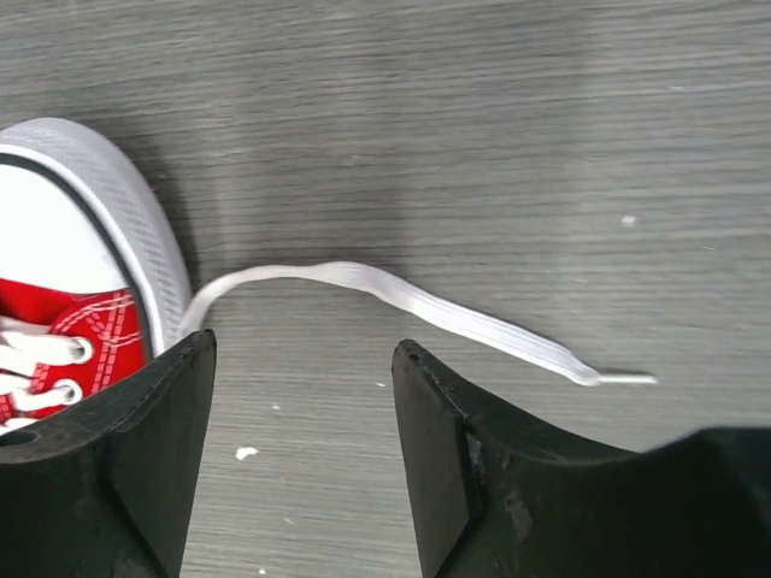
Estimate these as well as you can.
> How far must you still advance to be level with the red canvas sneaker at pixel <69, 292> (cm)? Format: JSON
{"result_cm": 2.7}
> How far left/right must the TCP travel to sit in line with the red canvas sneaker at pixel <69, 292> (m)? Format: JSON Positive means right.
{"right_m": -0.077}
